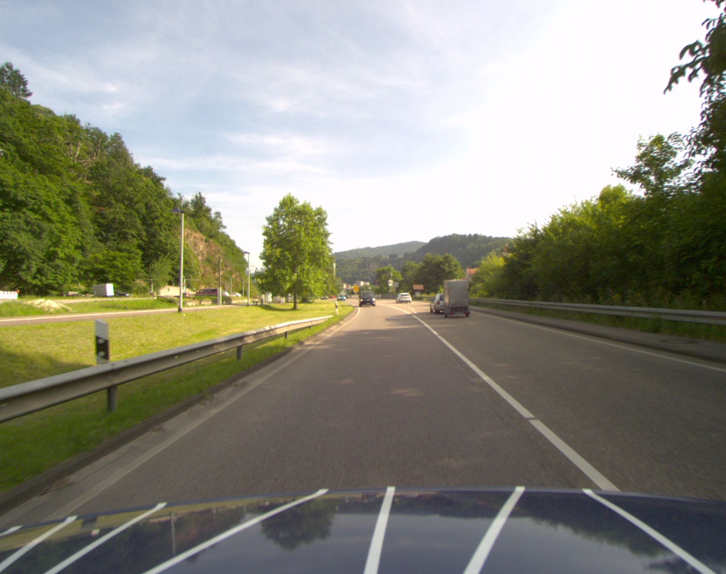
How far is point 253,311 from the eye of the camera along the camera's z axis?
96.3 feet

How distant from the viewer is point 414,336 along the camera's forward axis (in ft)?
48.3

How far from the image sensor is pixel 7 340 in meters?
8.26

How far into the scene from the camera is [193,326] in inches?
611

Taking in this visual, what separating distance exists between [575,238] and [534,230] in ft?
21.8

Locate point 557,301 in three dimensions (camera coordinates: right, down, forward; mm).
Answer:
(11194, 804, 20957)

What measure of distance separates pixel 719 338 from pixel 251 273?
99.4ft

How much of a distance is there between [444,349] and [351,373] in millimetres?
3755

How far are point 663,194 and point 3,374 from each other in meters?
18.8

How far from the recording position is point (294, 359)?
1034 cm

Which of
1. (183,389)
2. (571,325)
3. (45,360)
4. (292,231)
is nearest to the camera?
(183,389)

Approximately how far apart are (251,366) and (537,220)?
22880mm

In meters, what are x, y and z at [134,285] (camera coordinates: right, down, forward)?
(-43.90, -0.05, 78.18)

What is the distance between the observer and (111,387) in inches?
194

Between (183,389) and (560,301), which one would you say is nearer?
(183,389)

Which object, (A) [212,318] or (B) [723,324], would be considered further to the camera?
(A) [212,318]

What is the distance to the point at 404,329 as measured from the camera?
17408 millimetres

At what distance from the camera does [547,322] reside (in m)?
16.6

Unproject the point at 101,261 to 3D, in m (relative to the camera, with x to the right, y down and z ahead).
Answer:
(-46.03, -4.44, 72.12)

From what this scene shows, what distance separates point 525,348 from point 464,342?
2286 millimetres

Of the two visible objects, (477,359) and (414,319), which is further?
(414,319)

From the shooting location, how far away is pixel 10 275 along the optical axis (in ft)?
198

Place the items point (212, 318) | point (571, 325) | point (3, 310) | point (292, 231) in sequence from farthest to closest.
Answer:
point (292, 231)
point (3, 310)
point (212, 318)
point (571, 325)
